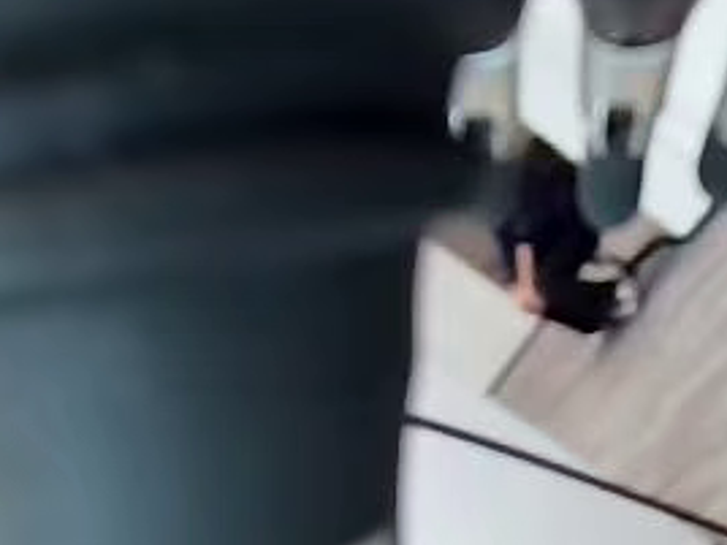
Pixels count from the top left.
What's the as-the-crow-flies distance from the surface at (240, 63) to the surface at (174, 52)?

approx. 0.7 centimetres

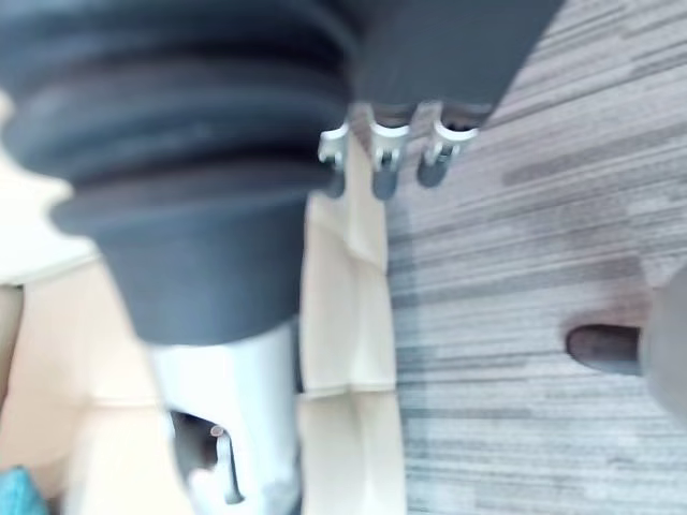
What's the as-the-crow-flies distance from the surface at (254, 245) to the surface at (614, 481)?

approx. 65.8 centimetres

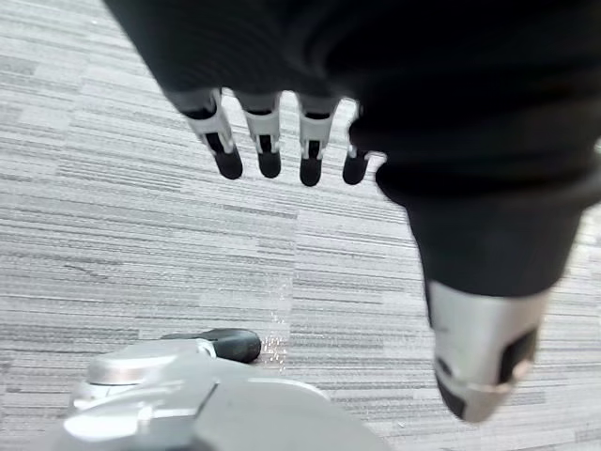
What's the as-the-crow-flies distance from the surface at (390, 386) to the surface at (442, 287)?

approx. 63.5 centimetres

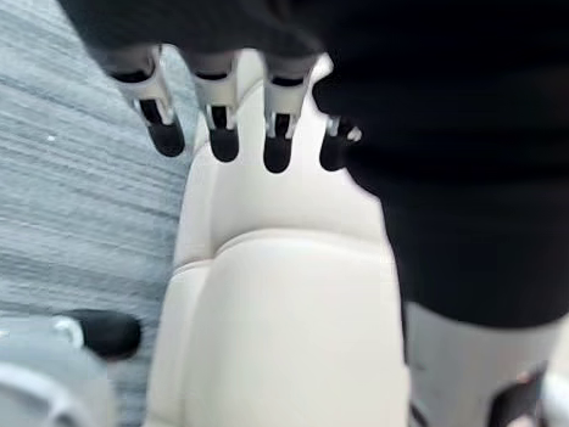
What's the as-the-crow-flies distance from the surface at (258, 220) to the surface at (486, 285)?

approx. 27.4 centimetres

